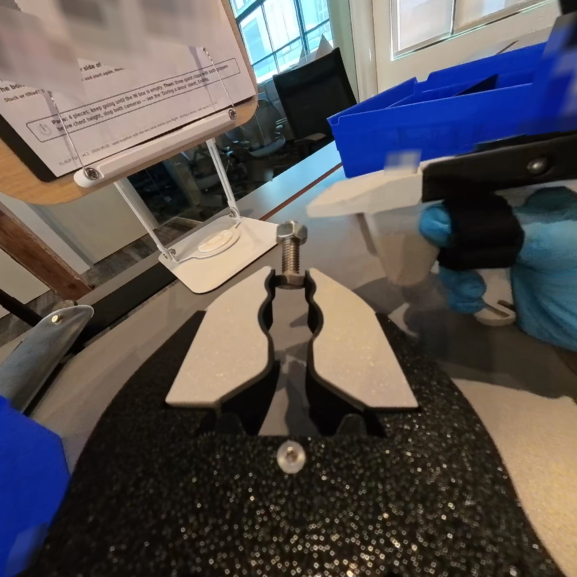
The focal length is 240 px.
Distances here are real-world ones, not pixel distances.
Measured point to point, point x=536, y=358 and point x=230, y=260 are 319 mm apart.
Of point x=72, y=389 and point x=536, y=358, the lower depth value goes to point x=536, y=358.
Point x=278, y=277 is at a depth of 126 mm.
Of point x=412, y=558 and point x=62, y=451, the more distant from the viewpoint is point x=62, y=451.
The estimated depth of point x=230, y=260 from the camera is 350 mm.
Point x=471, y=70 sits 377 mm from the camera.
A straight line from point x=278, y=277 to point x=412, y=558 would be 104 mm long.
